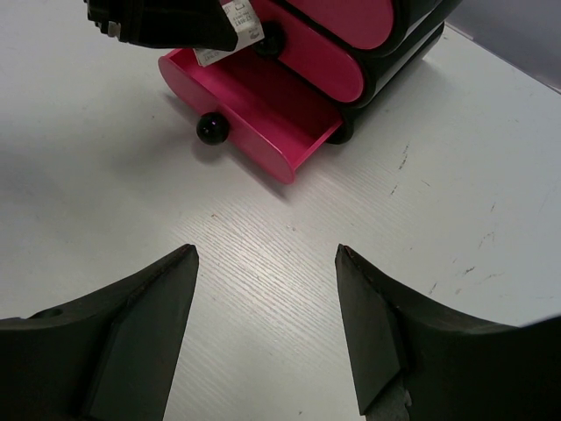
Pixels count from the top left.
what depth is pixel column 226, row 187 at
Approximately 339 millimeters.

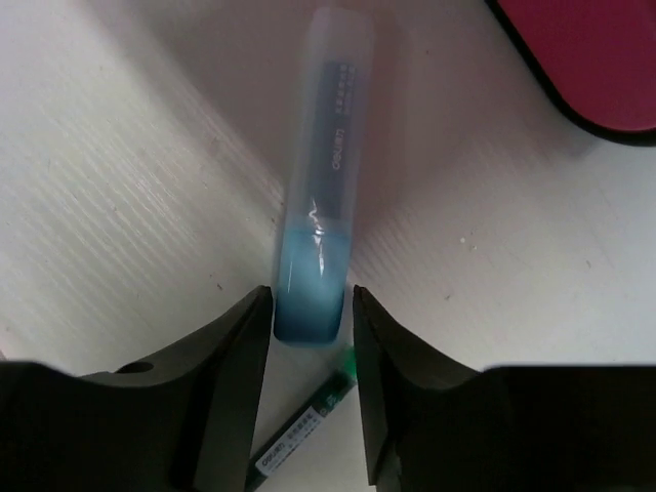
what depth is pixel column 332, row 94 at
Approximately 145 millimeters.

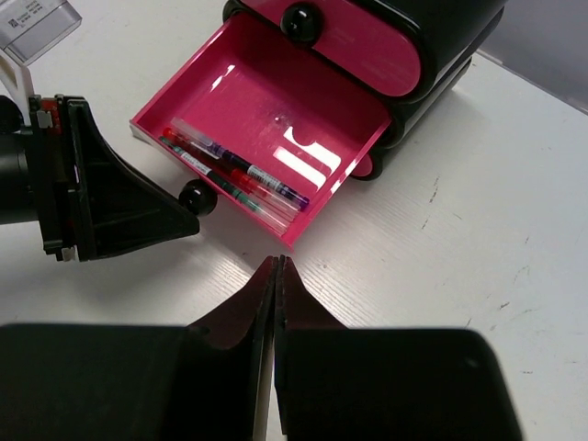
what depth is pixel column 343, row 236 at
Approximately 359 millimeters.

